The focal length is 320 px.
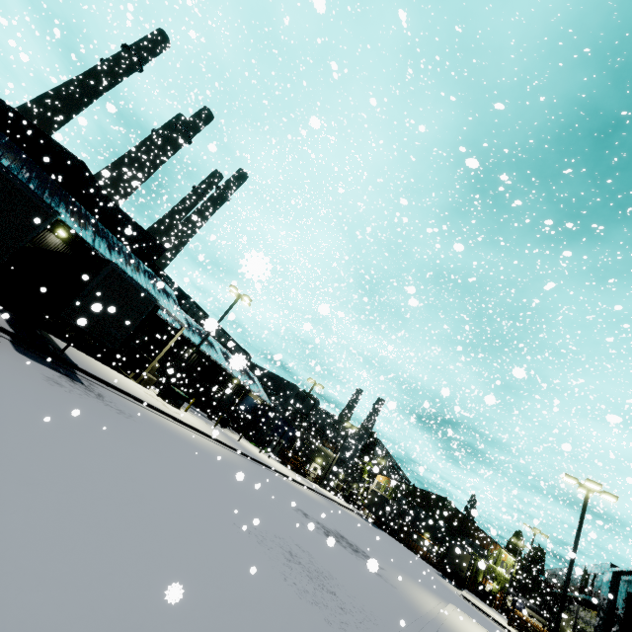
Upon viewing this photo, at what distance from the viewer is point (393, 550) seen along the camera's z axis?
32.1 metres

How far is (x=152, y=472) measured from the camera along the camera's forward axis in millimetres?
8852

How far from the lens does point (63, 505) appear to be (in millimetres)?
5000

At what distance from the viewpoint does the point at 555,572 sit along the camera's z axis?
188 feet

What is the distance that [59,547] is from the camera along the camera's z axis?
162 inches

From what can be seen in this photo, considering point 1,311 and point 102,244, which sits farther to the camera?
point 102,244

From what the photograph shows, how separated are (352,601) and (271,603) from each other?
4.74m

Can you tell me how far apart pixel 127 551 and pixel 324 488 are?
47.9 m

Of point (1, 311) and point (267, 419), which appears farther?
point (267, 419)

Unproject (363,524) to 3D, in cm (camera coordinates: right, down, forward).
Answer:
(575, 2507, 3794)

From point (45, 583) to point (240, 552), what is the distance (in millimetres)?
5071

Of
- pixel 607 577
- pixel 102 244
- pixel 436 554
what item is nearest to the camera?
pixel 607 577

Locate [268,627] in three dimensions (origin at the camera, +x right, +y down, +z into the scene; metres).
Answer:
(-0.83, 5.40, 5.48)

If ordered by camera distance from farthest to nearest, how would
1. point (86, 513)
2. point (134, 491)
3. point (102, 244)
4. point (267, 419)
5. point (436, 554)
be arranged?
point (436, 554) > point (267, 419) > point (102, 244) > point (134, 491) > point (86, 513)

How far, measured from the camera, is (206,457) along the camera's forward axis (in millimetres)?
15531

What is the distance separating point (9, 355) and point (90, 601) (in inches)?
402

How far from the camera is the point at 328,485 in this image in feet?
157

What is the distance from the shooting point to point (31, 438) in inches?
247

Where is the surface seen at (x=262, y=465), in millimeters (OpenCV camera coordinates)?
(-4535, 12605, 26625)

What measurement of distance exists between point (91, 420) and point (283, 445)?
44387mm

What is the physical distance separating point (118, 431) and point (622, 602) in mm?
16776

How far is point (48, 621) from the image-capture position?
315cm

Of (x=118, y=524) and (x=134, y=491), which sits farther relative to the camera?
(x=134, y=491)
